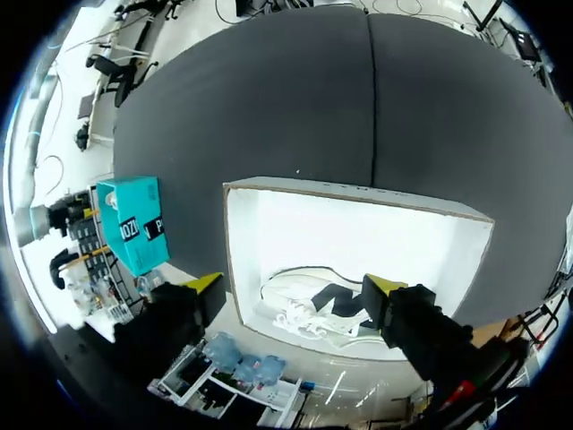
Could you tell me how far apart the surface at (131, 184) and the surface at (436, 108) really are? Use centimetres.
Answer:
71.6 cm
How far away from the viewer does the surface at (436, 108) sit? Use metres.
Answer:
0.203 m
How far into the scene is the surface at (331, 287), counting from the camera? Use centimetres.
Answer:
30.1 cm
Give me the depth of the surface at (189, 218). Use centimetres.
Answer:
44.8 cm
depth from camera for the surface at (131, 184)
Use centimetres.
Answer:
38.7 cm
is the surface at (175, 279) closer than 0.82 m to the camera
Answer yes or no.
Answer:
no
